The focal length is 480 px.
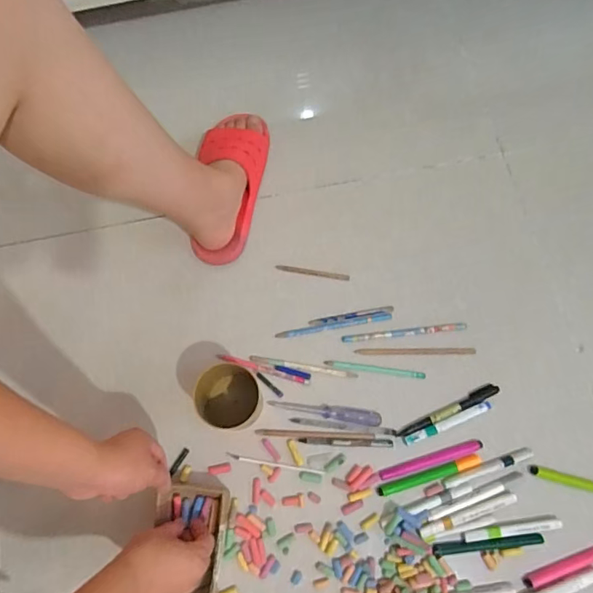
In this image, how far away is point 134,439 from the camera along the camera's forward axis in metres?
0.499

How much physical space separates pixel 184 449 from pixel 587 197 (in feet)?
2.295

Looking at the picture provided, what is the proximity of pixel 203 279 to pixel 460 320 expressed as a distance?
37.5cm

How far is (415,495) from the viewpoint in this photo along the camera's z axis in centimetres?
62.4

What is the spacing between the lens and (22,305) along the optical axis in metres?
0.692

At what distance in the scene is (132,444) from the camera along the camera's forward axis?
49.0cm

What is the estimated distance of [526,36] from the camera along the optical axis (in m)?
0.944

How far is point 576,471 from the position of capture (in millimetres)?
640

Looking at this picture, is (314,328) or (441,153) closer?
(314,328)

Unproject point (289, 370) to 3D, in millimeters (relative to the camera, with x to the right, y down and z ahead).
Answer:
(-10, 102, 664)

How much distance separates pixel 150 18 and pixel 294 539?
0.837 metres

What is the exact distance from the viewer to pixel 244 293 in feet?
2.307

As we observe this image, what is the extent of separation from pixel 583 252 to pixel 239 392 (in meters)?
0.546

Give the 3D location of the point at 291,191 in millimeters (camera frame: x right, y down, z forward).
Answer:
(-8, -162, 751)

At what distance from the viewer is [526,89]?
0.900 m

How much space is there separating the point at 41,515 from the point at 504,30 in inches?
44.03

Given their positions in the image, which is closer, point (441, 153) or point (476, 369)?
point (476, 369)

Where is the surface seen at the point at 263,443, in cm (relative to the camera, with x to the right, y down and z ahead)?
(-4.4, 19.5, 63.9)

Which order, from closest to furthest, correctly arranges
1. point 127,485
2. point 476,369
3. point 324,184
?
point 127,485
point 476,369
point 324,184

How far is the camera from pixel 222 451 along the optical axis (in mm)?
635

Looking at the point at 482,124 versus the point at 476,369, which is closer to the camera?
the point at 476,369

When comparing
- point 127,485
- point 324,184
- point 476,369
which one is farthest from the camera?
point 324,184

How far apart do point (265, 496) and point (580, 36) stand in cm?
103.3
